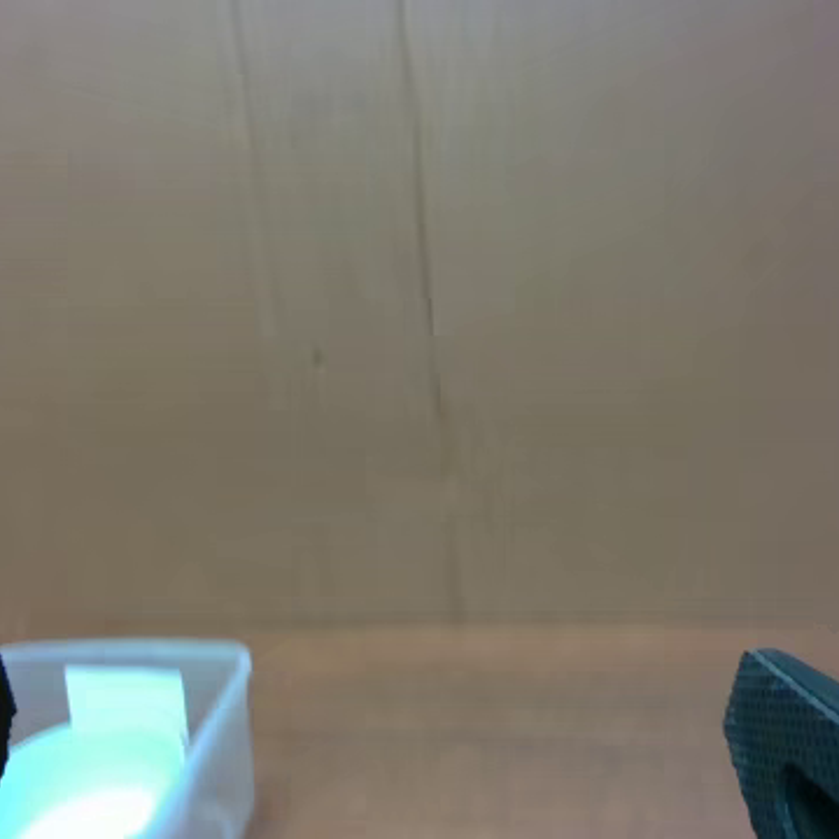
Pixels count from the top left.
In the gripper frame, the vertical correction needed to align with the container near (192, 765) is 22.7 centimeters down.
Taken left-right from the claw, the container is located 8.0 centimeters left.
